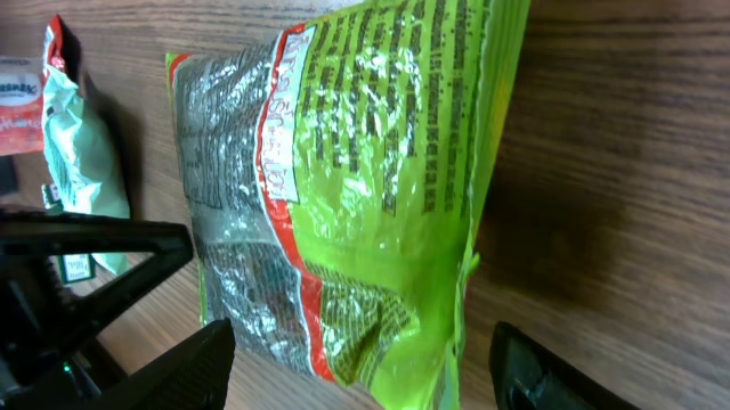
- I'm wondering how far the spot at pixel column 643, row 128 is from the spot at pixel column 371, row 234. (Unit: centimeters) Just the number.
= 6.3
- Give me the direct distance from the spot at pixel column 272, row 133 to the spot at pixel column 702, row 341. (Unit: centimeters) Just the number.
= 11.2
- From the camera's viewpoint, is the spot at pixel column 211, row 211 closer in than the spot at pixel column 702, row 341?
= no
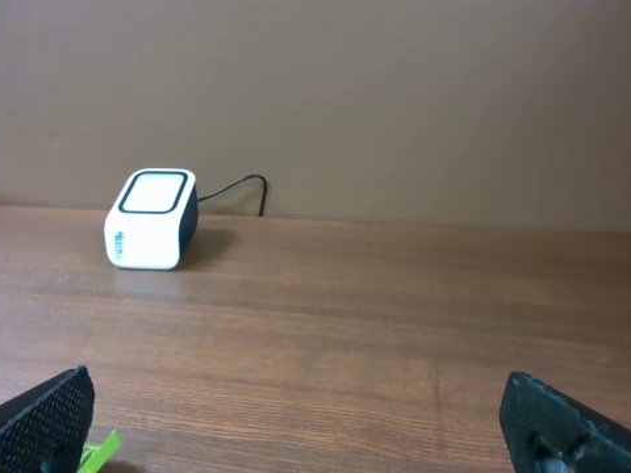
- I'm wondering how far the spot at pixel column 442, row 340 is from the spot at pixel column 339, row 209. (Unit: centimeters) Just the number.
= 28.8
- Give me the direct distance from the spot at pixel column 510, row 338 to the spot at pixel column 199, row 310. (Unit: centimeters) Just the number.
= 29.7
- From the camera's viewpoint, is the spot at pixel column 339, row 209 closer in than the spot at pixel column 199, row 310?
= no
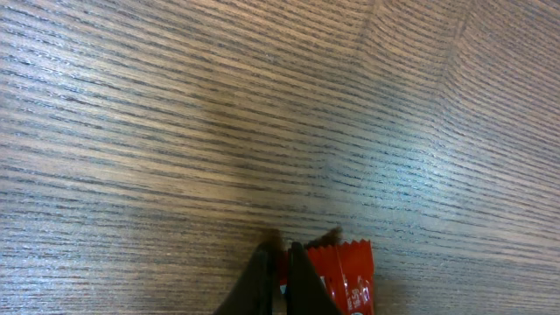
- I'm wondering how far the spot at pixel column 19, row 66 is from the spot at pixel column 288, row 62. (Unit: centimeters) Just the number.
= 6.9
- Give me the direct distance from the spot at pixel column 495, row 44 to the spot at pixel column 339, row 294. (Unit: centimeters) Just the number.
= 11.1
